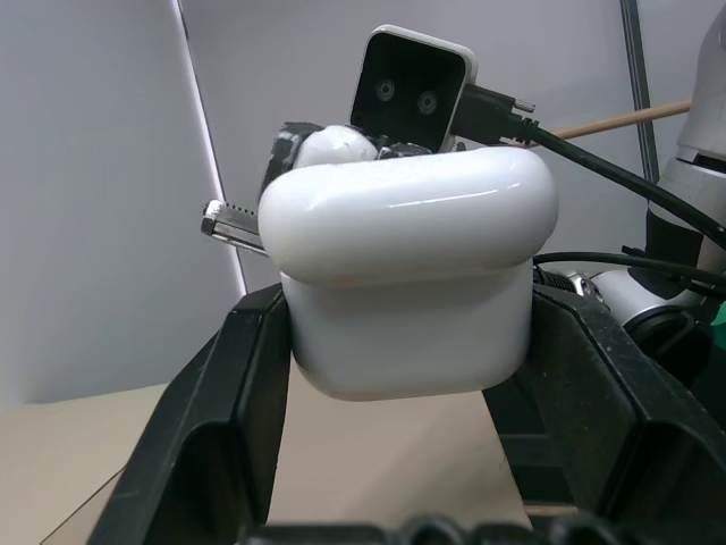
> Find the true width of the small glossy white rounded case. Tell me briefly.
Close to 4.7 centimeters.
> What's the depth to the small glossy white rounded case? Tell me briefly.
Close to 7.3 centimeters.
